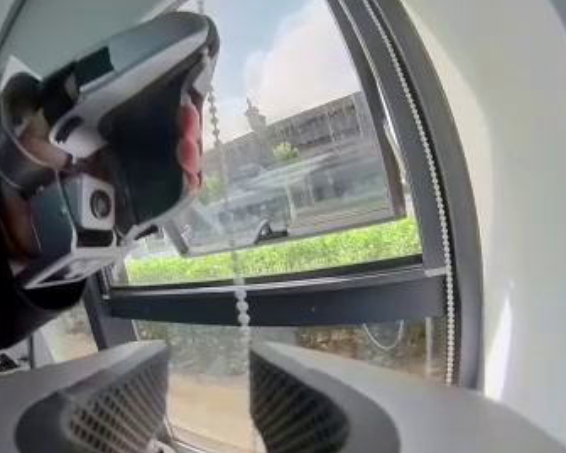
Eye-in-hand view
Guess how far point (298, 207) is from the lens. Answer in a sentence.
In this image, the depth of point (298, 207) is roughly 75.9 centimetres.

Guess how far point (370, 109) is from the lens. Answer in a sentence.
In this image, the depth of point (370, 109) is roughly 59.8 centimetres.

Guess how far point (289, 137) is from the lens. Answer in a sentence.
In this image, the depth of point (289, 137) is roughly 68.4 centimetres.

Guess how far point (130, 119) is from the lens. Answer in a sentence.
In this image, the depth of point (130, 119) is roughly 13.0 centimetres.

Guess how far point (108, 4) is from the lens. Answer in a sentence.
In this image, the depth of point (108, 4) is roughly 43.6 centimetres.

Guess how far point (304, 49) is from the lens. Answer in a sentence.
In this image, the depth of point (304, 49) is roughly 57.1 centimetres.

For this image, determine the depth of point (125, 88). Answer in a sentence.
The camera is separated from point (125, 88) by 10.3 centimetres.

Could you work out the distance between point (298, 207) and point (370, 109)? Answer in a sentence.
The Euclidean distance from point (298, 207) to point (370, 109) measures 32.3 centimetres.

